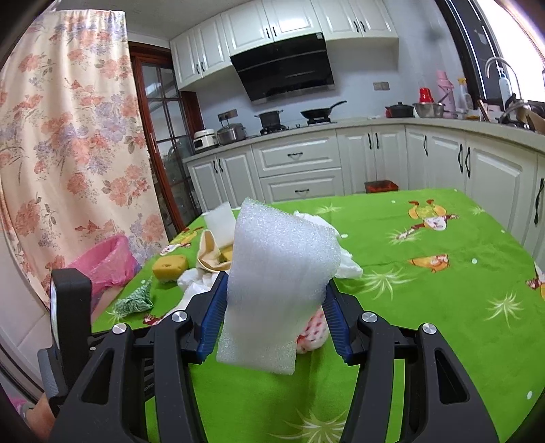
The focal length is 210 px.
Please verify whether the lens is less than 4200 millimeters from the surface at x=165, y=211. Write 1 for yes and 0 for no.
1
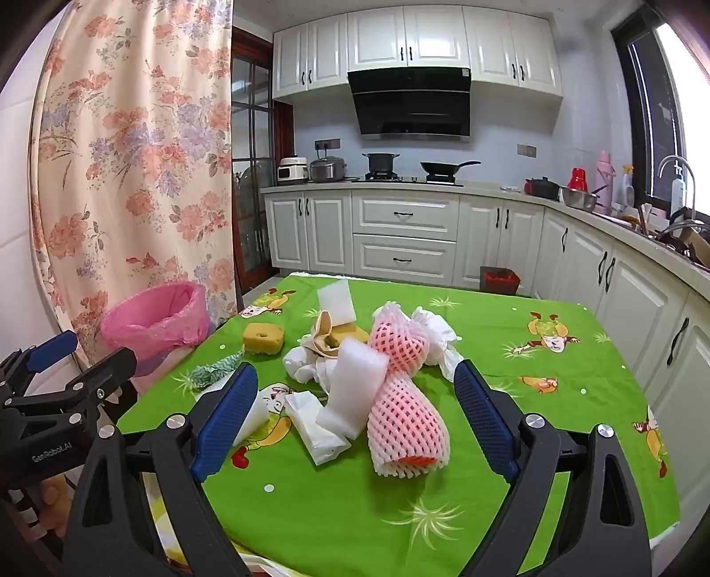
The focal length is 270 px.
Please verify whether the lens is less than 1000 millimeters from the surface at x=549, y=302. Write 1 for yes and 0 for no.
1
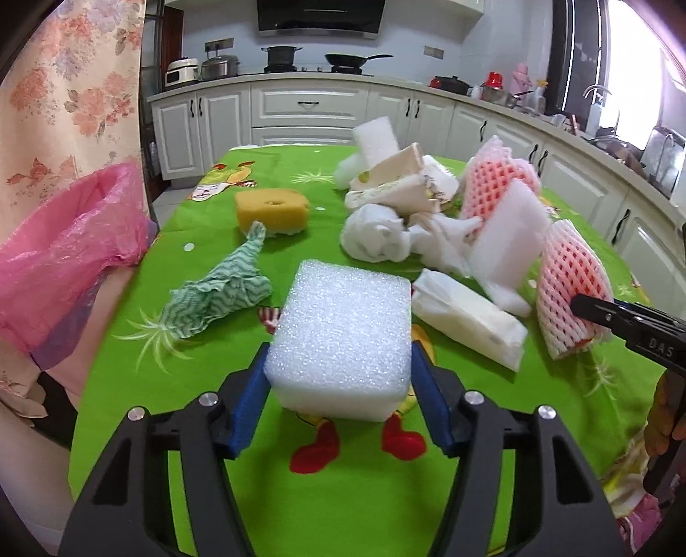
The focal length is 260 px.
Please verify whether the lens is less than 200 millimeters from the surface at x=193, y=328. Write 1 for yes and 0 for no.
1
